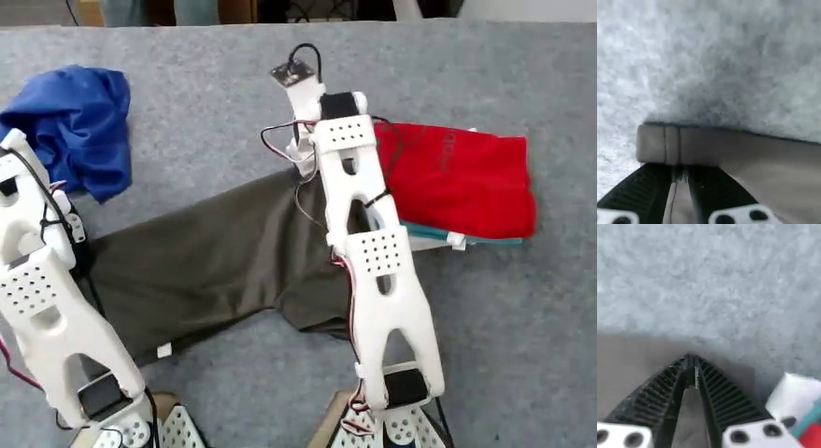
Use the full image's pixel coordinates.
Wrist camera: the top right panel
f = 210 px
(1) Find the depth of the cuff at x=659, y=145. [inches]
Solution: 3.9 inches
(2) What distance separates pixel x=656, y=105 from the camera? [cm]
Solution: 8.2 centimeters
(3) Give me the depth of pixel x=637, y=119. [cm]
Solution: 8.9 centimeters
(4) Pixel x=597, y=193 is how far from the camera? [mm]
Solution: 159 millimeters
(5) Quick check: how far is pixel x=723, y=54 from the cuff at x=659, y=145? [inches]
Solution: 2.1 inches
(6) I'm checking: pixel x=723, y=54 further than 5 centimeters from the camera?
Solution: Yes
